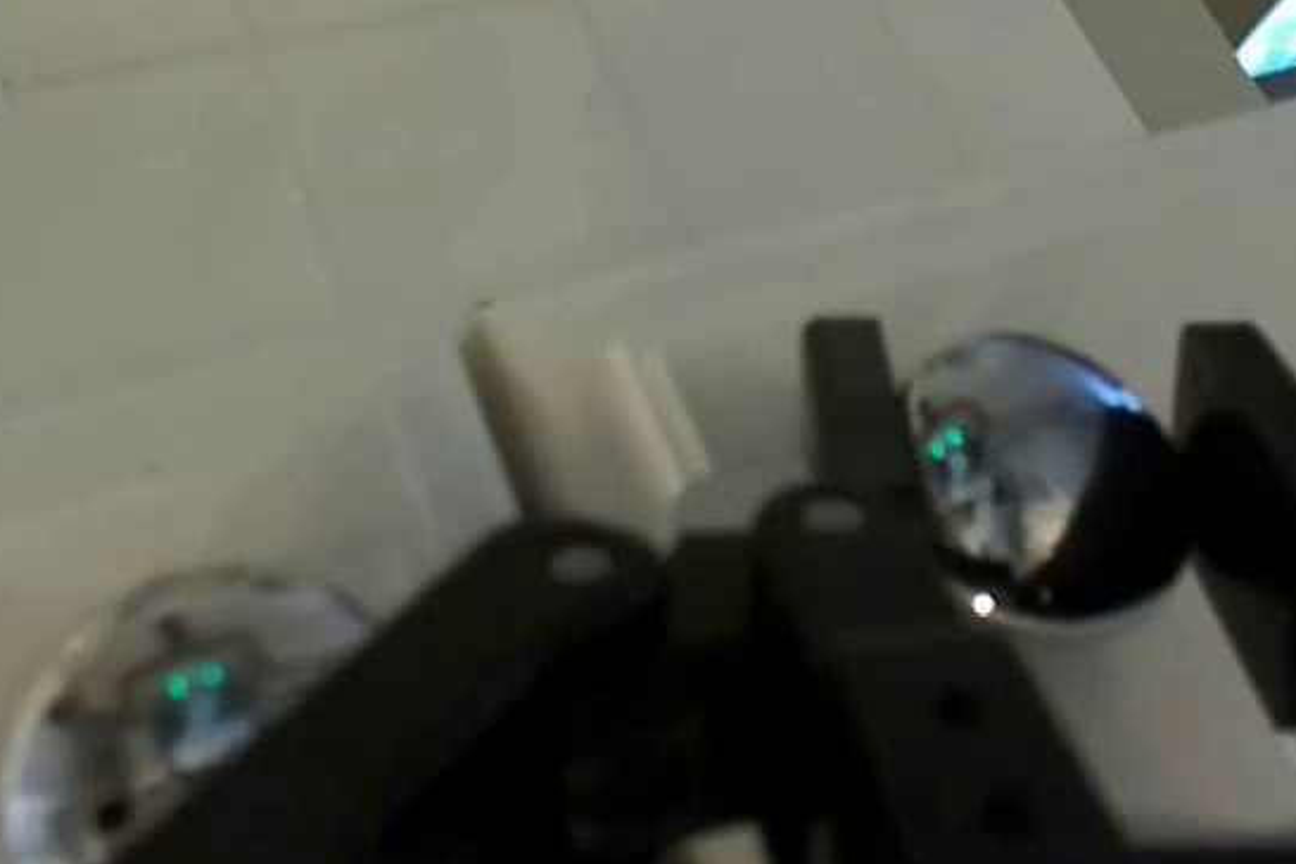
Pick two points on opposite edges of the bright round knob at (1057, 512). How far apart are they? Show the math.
Real size: about 2.9 cm
Opposite edges: (1022, 333), (1079, 621)
Size in the image = sqrt((1079 - 1022)^2 + (621 - 333)^2) = 294 px
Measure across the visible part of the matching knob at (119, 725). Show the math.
Real size: about 2.9 cm
Opposite edges: (0, 828), (296, 574)
Size in the image = sqrt((296 - 0)^2 + (828 - 574)^2) = 390 px
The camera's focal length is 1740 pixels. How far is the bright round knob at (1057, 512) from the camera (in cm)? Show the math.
Depth = focal length * real size / size in the image = 1740 * 2.9 / 294 = 17.2 cm
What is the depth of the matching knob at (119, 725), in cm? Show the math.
Depth = focal length * real size / size in the image = 1740 * 2.9 / 390 = 12.9 cm
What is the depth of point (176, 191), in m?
0.506
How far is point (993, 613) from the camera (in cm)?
16.2
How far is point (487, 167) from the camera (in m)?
0.542
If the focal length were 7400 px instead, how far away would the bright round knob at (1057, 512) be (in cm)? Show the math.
Depth = focal length * real size / size in the image = 7400 * 2.9 / 294 = 73.0 cm
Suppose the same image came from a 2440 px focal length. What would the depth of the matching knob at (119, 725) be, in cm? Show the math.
Depth = focal length * real size / size in the image = 2440 * 2.9 / 390 = 18.1 cm
